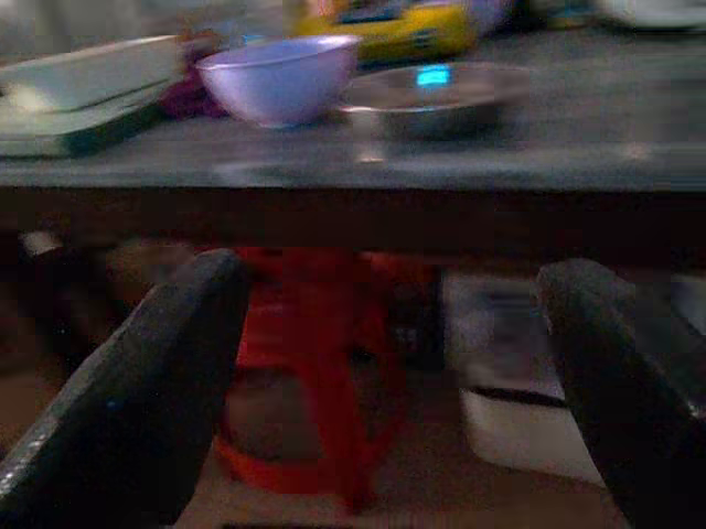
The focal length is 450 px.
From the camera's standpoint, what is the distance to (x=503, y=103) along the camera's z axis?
0.309 m

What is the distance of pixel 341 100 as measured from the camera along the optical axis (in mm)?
383

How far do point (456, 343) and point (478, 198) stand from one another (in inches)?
23.33

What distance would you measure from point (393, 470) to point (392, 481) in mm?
21

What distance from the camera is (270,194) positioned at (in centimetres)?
32.5

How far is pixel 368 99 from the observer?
1.267ft

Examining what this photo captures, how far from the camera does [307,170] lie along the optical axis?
0.309m

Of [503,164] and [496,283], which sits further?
[496,283]

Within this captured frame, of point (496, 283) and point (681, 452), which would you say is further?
point (496, 283)

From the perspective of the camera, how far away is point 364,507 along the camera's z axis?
81.8cm

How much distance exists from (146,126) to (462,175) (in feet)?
1.175

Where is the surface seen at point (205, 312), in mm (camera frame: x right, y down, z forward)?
(-25, 9, 76)

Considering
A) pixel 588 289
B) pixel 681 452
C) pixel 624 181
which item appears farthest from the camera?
pixel 624 181

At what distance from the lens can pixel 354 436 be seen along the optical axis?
2.402ft

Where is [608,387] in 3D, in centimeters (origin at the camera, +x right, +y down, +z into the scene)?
(4.2, 2.1, 7.4)

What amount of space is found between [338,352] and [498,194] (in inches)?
16.68

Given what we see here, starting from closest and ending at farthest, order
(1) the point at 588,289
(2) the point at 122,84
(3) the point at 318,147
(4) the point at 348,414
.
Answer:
(1) the point at 588,289
(3) the point at 318,147
(2) the point at 122,84
(4) the point at 348,414

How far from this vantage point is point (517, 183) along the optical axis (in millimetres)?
265

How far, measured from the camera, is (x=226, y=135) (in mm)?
402

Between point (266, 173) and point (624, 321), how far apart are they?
277 millimetres

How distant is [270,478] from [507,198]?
0.700 meters

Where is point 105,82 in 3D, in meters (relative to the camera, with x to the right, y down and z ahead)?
(-0.282, -0.200, 0.507)

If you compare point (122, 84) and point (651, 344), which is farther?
point (122, 84)
